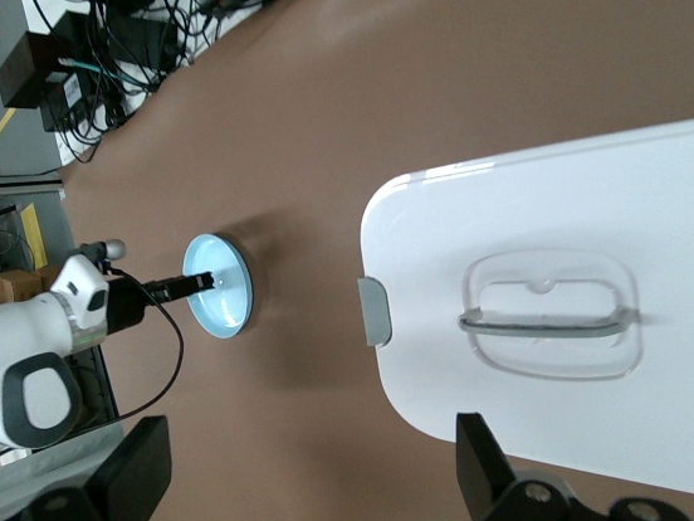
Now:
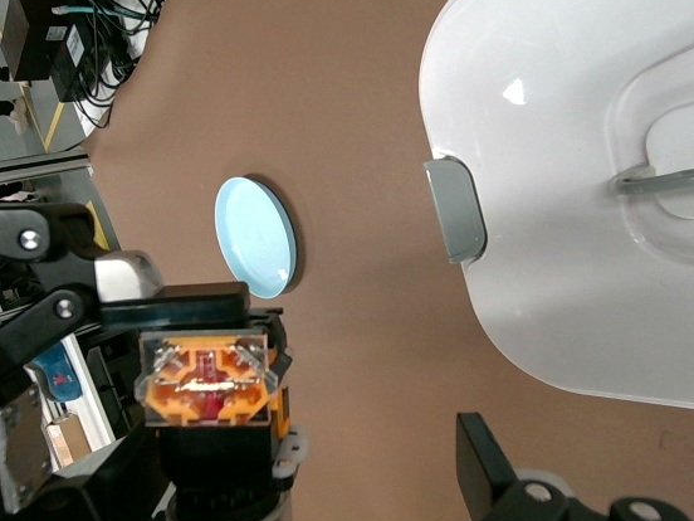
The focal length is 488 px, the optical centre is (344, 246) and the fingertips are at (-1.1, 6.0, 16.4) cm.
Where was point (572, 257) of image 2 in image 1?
[437, 353]
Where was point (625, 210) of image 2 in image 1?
[466, 333]
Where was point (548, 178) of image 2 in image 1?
[429, 305]
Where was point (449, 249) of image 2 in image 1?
[368, 336]
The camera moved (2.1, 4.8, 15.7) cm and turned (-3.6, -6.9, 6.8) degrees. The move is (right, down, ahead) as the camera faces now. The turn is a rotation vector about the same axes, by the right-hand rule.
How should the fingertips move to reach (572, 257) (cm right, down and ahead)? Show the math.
Match in image 1: (437, 353)
Lens distortion: small
With the camera's turn undone = (437, 353) rotated by (3.6, 6.9, -6.8) degrees = (509, 309)
Parallax in x = 509 - 572 = -63 px
Pixels from centre = 509 - 344 = 165 px
Depth = (focal length * move right - pixels from centre * move ahead) / parallax = (488 * 2.1 - 165 * 15.7) / (-63) = (1024.8 - 2590.5) / (-63) = -1565.7 / (-63) = 24.9 cm
Right of the camera = (x - centre x) * depth / focal length = (572 - 344) * 24.9 / 488 = 11.6 cm
Down from the camera = (y - centre y) * depth / focal length = (257 - 246) * 24.9 / 488 = 0.6 cm
From the fingertips = (right, down, depth) - fingertips = (11.6, 0.6, 24.9) - (-1.1, 6.0, 16.4) = (12.7, -5.4, 8.5) cm
Between the fingers? no
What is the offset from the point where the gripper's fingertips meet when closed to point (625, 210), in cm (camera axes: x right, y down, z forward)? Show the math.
Match in image 1: (466, 333)
Lens distortion: small
With the camera's turn undone = (466, 333) rotated by (3.6, 6.9, -6.8) degrees = (537, 285)
Parallax in x = 537 - 625 = -88 px
Pixels from centre = 537 - 344 = 193 px
Depth = (focal length * move right - pixels from centre * move ahead) / parallax = (488 * 2.1 - 193 * 15.7) / (-88) = (1024.8 - 3030.1) / (-88) = -2005.3 / (-88) = 22.8 cm
Right of the camera = (x - centre x) * depth / focal length = (625 - 344) * 22.8 / 488 = 13.1 cm
Down from the camera = (y - centre y) * depth / focal length = (210 - 246) * 22.8 / 488 = -1.7 cm
From the fingertips = (right, down, depth) - fingertips = (13.1, -1.7, 22.8) - (-1.1, 6.0, 16.4) = (14.2, -7.7, 6.4) cm
Between the fingers? no
